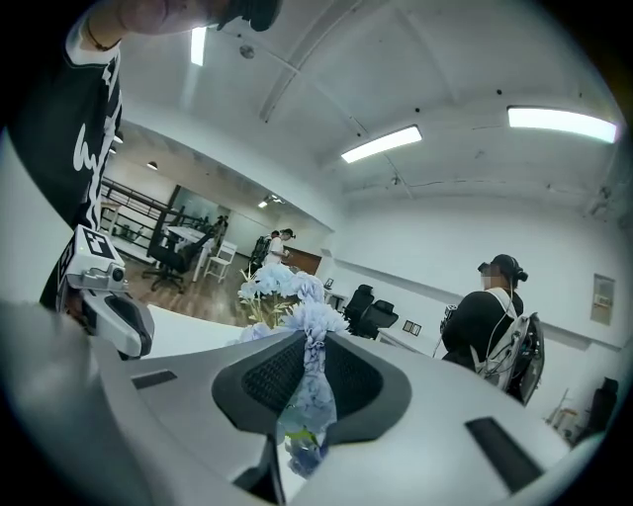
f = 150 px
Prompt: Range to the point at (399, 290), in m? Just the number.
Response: 2.380

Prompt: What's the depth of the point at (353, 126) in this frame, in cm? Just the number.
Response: 194.5

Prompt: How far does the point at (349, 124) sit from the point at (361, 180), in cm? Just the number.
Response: 134.8

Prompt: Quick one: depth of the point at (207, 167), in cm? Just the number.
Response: 483.0

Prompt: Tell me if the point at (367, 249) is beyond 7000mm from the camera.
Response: No.

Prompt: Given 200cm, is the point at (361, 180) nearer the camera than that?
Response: No.

